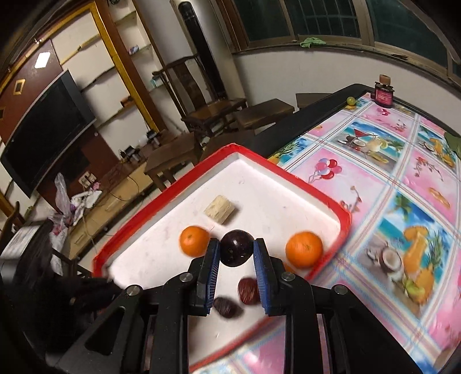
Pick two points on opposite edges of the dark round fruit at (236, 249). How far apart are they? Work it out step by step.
Actual size ≈ 2.7 cm
Opposite edges: (236, 230), (236, 266)
Size in pixels = 266 - 230 = 36 px
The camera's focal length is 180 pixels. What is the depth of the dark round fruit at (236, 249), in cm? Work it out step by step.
Depth = focal length * actual size / size in pixels = 180 * 2.7 / 36 = 13.5 cm
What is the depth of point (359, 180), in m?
0.206
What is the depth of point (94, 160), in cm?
144.7
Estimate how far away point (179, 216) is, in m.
0.243
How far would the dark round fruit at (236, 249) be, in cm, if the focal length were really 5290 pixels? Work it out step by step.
Depth = focal length * actual size / size in pixels = 5290 * 2.7 / 36 = 396.8 cm
